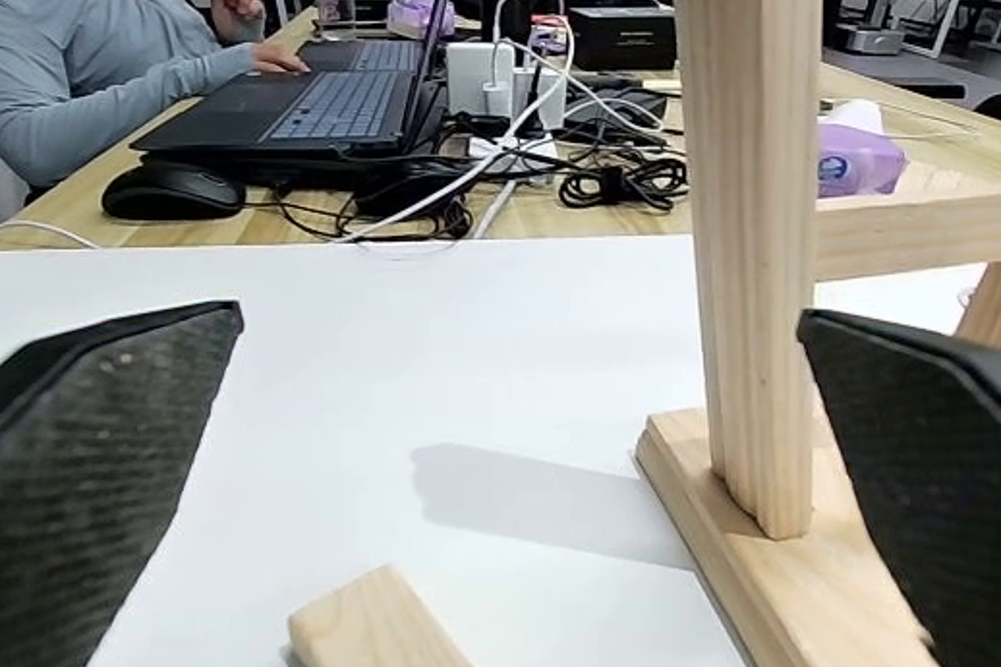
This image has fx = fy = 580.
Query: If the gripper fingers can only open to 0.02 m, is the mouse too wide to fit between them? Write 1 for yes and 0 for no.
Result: 1
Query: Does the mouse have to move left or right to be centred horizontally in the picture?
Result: right
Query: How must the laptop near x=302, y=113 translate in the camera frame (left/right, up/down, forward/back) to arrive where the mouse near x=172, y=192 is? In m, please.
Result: left by 0.040, down by 0.128 and back by 0.184
